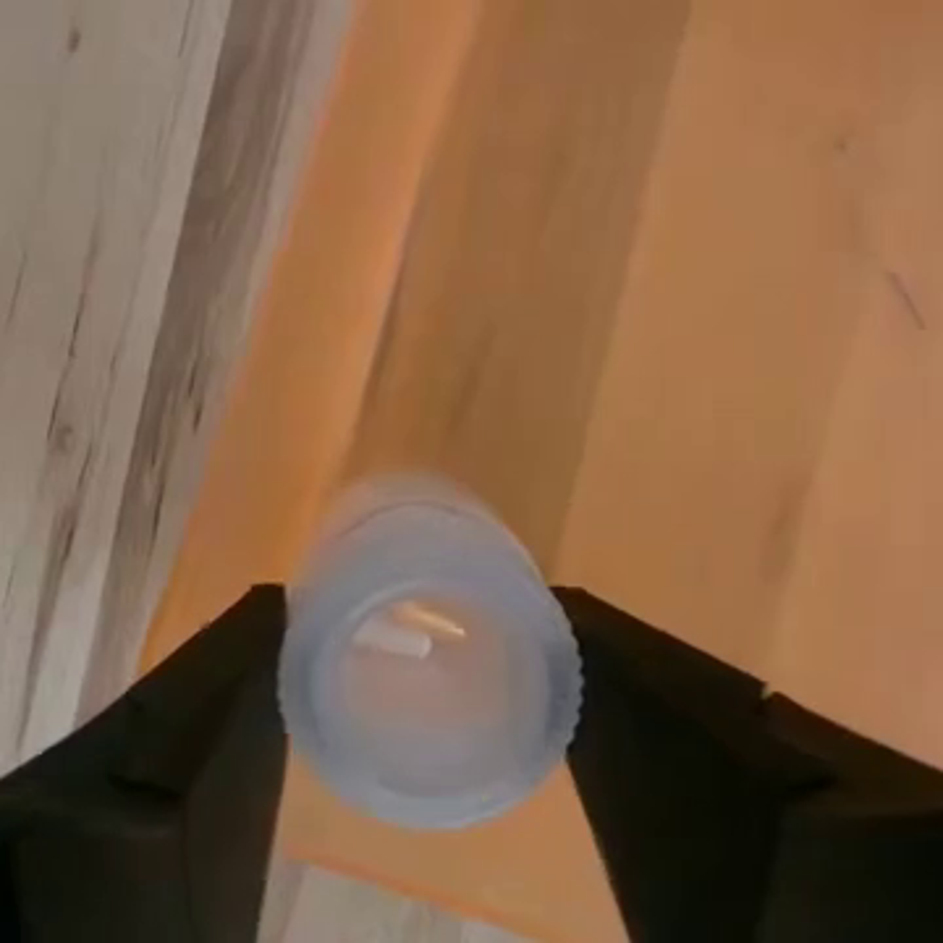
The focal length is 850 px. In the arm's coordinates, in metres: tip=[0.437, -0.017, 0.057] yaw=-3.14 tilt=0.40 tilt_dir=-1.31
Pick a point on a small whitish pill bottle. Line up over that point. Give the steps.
Small whitish pill bottle: at (428, 653)
Where the gripper would land: (429, 619)
Gap right in the image ~ 0.000 m
Gap up in the image ~ -0.001 m
Image right, in the arm's axes = (cos(yaw), sin(yaw)) = (cos(-3.14), sin(-3.14)) = (-1.000, -0.002)
Image up, in the arm's axes = (-sin(yaw), cos(yaw)) = (0.002, -1.000)
Move = gap right * image right + gap up * image up = 0.000 * (-1.000, -0.002) + (-0.001) * (0.002, -1.000) = (0.000, 0.001) m
New position = tip + move = (0.437, -0.017) + (0.000, 0.001) = (0.437, -0.016) m
Distance to move = sqrt(0.000**2 + 0.001**2) = 0.001 m
Lined up already (within 0.02 m)? 0.001 < 0.02, so yes
